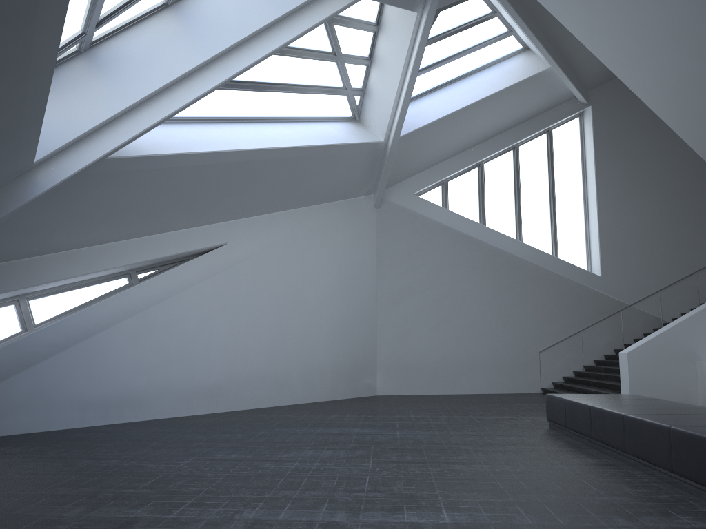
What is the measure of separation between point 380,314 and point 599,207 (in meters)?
8.37

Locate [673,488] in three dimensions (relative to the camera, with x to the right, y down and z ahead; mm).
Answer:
(3046, 2128, 5816)

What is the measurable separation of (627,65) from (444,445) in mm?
9034

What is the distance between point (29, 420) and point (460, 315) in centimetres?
1239

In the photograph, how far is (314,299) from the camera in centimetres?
1576

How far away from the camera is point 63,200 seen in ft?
32.5

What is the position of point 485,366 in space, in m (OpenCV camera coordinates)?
(4.03, 3.10, 18.65)

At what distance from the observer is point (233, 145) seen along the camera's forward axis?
40.7 ft

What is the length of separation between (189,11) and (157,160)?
2.59 metres

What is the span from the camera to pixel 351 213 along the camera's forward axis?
17.5m

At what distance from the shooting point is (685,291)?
67.6 feet

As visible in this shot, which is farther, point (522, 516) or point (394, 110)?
point (394, 110)

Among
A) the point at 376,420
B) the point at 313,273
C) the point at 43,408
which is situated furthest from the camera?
the point at 313,273

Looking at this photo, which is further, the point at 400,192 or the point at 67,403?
the point at 400,192

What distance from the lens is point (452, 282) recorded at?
18.8 meters

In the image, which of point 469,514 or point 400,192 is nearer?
point 469,514

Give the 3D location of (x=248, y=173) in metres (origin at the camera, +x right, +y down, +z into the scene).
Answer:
(-2.24, -1.96, 13.13)

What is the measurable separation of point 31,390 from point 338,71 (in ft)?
32.0

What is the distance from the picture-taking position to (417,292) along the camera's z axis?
60.7ft

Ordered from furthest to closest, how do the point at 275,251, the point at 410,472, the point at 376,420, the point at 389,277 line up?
the point at 389,277
the point at 275,251
the point at 376,420
the point at 410,472

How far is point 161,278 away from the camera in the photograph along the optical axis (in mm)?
12009

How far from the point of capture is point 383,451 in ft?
25.9

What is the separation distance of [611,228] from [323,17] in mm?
13405
